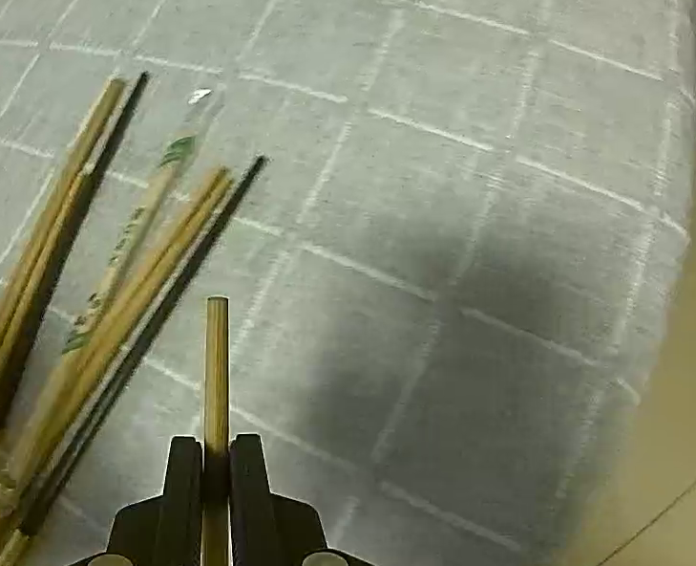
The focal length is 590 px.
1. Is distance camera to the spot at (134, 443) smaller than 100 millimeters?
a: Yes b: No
b: No
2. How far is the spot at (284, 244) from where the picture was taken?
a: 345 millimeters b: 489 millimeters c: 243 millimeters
c: 243 millimeters
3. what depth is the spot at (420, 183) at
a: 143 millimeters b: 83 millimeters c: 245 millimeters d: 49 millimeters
c: 245 millimeters
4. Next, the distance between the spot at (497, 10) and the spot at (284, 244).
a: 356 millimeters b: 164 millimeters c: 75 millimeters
b: 164 millimeters
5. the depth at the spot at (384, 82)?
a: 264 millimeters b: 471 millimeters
a: 264 millimeters
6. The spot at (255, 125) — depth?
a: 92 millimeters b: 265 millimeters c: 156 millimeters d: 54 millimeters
b: 265 millimeters
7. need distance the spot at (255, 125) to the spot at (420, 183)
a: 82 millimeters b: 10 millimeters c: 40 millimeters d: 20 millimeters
a: 82 millimeters
